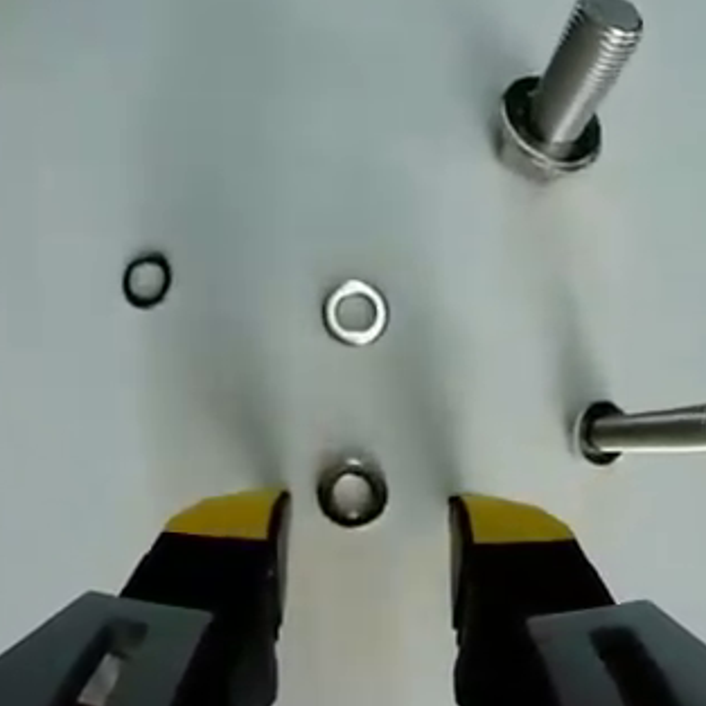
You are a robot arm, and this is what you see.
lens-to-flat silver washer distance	5 inches.
